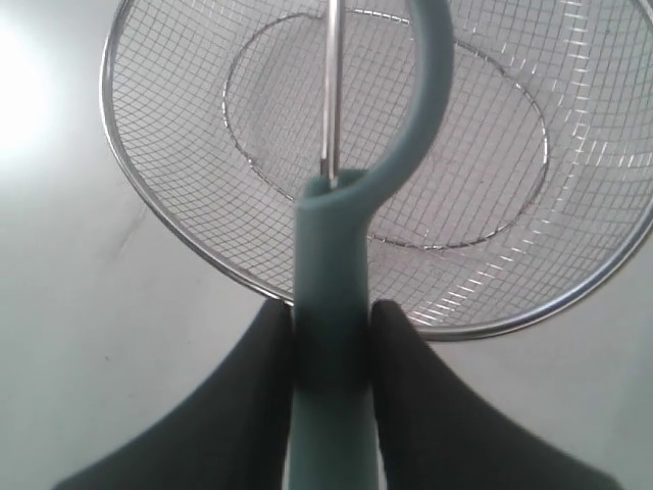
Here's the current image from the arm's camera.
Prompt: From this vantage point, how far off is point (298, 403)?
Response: About 0.111 meters.

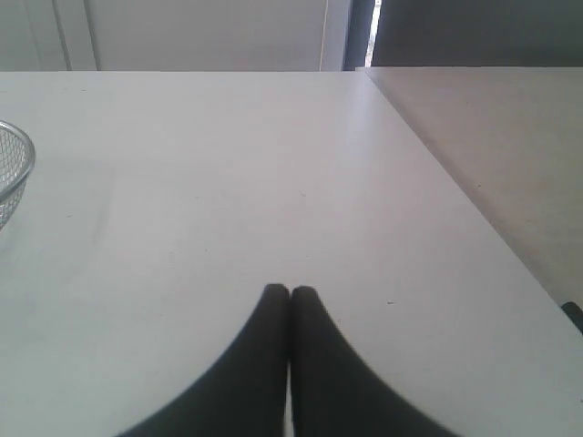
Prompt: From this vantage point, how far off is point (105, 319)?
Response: About 0.301 meters.

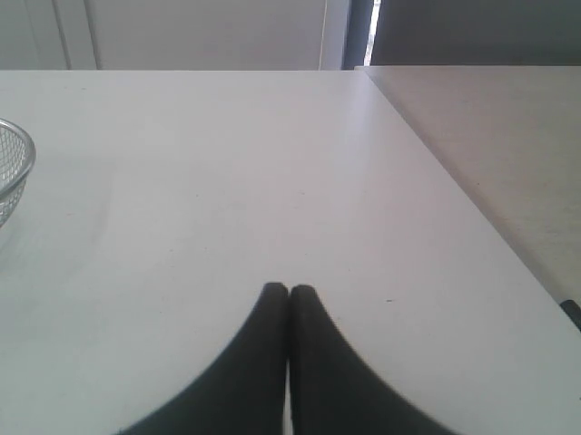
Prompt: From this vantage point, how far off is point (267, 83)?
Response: About 0.657 meters.

